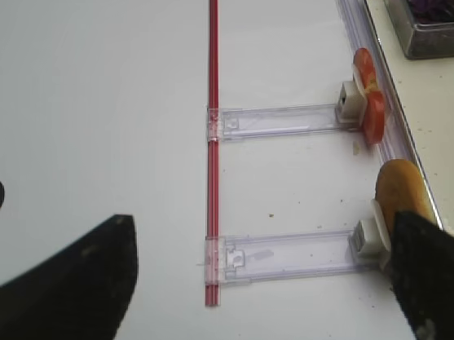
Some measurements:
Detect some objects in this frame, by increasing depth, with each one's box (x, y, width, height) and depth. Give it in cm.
- brown bread bun: [375, 159, 61, 76], 27.2 cm
- clear plastic pusher: [205, 231, 174, 54], 33.0 cm
- red tomato slice: [362, 91, 23, 54], 34.5 cm
- red tomato slice: [354, 48, 24, 44], 36.9 cm
- clear plastic pusher: [208, 104, 151, 37], 40.6 cm

